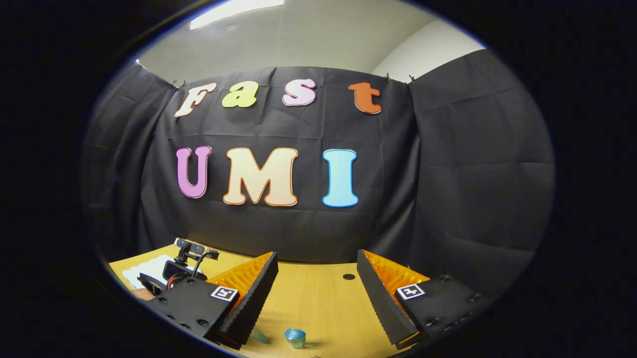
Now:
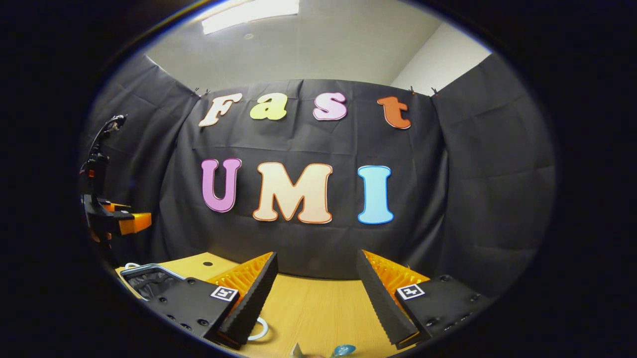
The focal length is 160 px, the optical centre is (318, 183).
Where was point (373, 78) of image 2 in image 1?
[354, 65]
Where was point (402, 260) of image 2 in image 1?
[372, 246]
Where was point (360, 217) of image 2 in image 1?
[325, 199]
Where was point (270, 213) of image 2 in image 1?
[239, 197]
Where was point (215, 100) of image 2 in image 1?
[191, 91]
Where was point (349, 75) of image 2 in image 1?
[326, 63]
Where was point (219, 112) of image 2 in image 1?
[193, 102]
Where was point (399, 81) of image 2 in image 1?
[379, 70]
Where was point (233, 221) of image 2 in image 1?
[206, 206]
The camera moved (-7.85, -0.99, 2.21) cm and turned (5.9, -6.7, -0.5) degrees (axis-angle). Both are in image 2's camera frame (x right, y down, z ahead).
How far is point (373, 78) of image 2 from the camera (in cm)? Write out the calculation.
Match in image 1: (354, 65)
Lens distortion: too large to triangulate
Estimated depth ≈ 193.9 cm
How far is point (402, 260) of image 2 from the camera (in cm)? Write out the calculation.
Match in image 1: (372, 246)
Lens distortion: too large to triangulate
Estimated depth ≈ 68.4 cm
